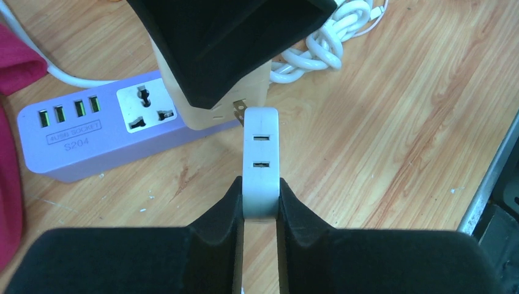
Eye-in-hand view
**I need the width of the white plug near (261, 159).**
About 1.6 centimetres across.

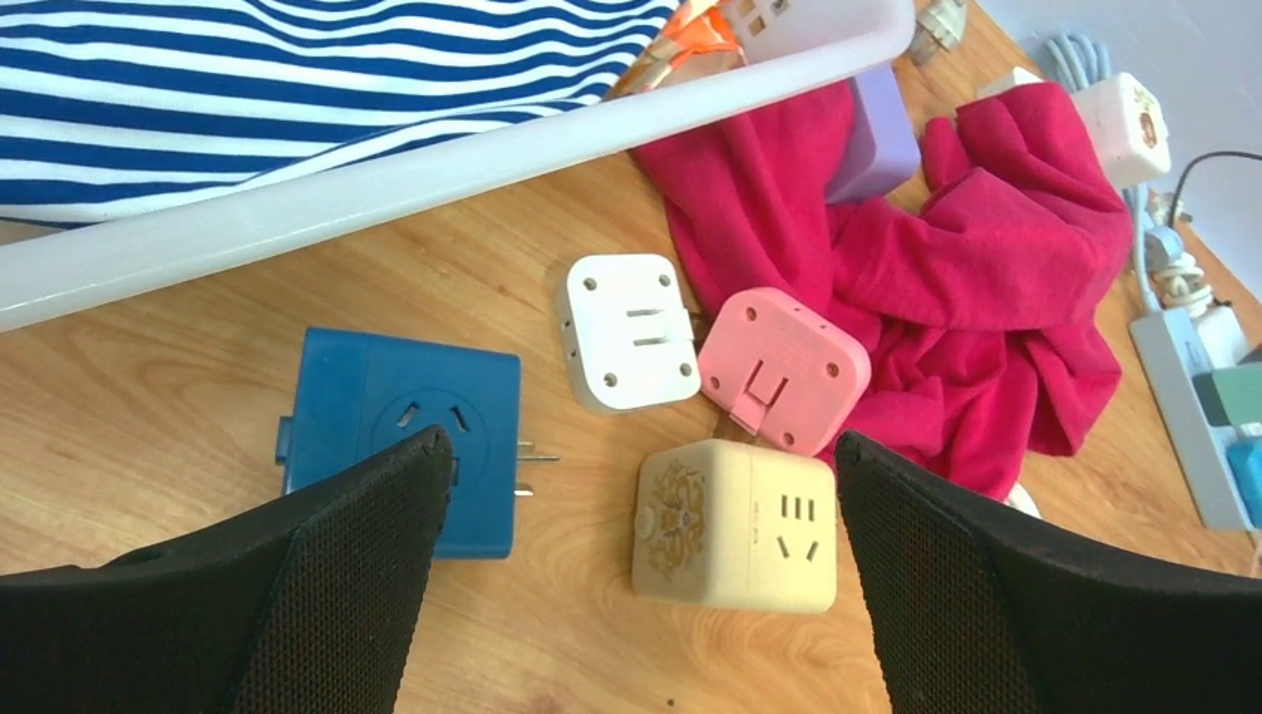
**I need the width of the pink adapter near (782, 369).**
About 6.5 centimetres across.

